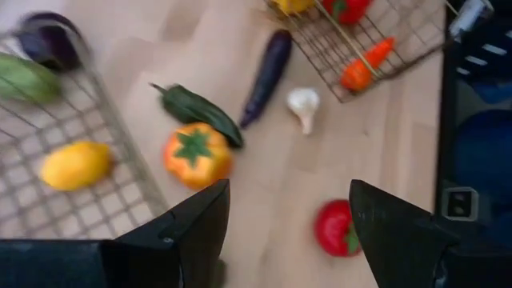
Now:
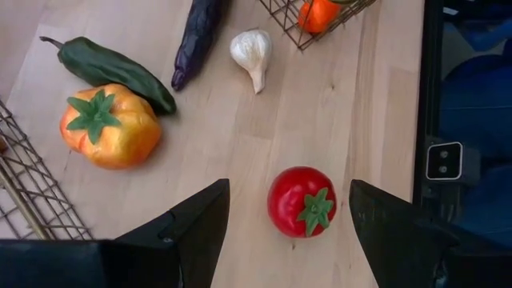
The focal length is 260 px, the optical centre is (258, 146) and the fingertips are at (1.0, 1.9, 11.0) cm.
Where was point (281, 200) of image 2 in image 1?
[327, 225]
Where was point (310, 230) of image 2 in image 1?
[351, 250]
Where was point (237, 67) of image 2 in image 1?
[290, 113]
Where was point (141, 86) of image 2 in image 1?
[221, 125]
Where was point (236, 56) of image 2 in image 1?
[292, 105]
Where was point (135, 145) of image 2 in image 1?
[217, 172]
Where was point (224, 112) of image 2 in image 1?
[279, 148]
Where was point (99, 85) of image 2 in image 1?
[188, 122]
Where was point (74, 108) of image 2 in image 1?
[178, 141]
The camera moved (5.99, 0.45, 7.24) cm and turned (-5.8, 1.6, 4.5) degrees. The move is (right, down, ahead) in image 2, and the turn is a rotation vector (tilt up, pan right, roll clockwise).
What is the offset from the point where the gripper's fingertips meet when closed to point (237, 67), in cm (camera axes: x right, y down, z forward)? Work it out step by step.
Match in image 1: (290, 113)
Lens distortion: small
Corrected for the turn = (290, 113) rotated by (5.8, -1.6, -4.5) degrees = (279, 84)
Disparity in x = 279 − 237 = 42 px
Pixels from centre = 279 − 258 = 21 px
Depth = (focal length × move right − pixels from centre × move ahead) ÷ disparity = (260 × 5.99 − 21 × 7.24) ÷ 42 = (1557.4 − 152.04) ÷ 42 = 1405.36 ÷ 42 = 33.5 cm
Right of the camera = (x − centre x) × depth ÷ focal length = (237 − 258) × 33.5 ÷ 260 = -2.7 cm
Down from the camera = (y − centre y) × depth ÷ focal length = (67 − 146) × 33.5 ÷ 260 = -10.2 cm
Offset = (right, down, depth) − fingertips = (-2.7, -10.2, 33.5) − (1.0, 1.9, 11.0) = (-3.7, -12.1, 22.5) cm
Would the fingertips close on that exact spot? no
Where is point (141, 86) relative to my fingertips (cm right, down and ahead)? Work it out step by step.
Match in image 1: (221, 125)
Lens distortion: small
Corrected for the turn = (221, 125) rotated by (5.8, -1.6, -4.5) degrees = (210, 101)
Disparity in x = 210 − 141 = 69 px
Pixels from centre = 210 − 258 = -48 px
Depth = (focal length × move right − pixels from centre × move ahead) ÷ disparity = (260 × 5.99 − (-48) × 7.24) ÷ 69 = (1557.4 − (-347.52)) ÷ 69 = 1904.92 ÷ 69 = 27.6 cm
Right of the camera ≈ -12.6 cm
Down from the camera ≈ -6.5 cm
Offset = (right, down, depth) − fingertips = (-12.6, -6.5, 27.6) − (1.0, 1.9, 11.0) = (-13.6, -8.4, 16.6) cm
Would the fingertips close on that exact spot? no
